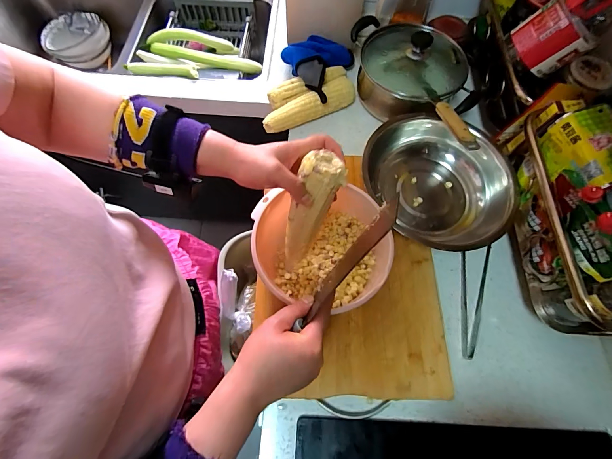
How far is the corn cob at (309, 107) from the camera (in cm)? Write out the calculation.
Endpoints: (263, 121), (355, 88)
True size ≈ 20.3 cm
Apparent size = sqrt((355 - 263)^2 + (121 - 88)^2) = 98 px
Focal length ≈ 310 px
Depth = focal length * true size / apparent size = 310 * 20.3 / 98 = 64.2 cm
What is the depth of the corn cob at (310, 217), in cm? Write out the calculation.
Endpoints: (343, 159), (285, 267)
True size ≈ 16.8 cm
Apparent size = sqrt((343 - 285)^2 + (267 - 159)^2) = 123 px
Depth = focal length * true size / apparent size = 310 * 16.8 / 123 = 42.3 cm
